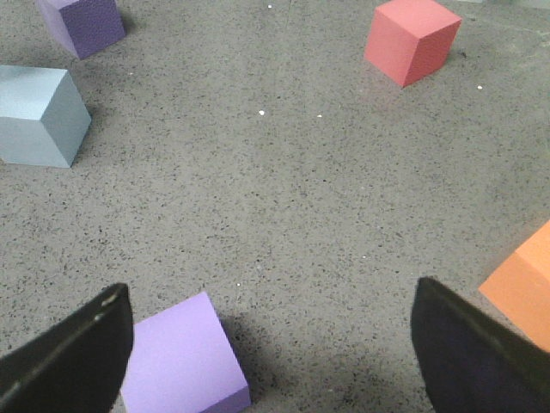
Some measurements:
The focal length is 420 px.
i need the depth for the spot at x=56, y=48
Approximately 47.5 cm
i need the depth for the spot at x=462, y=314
Approximately 9.3 cm
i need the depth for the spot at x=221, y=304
Approximately 31.2 cm
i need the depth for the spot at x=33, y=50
Approximately 47.2 cm
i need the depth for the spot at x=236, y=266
Approximately 32.9 cm
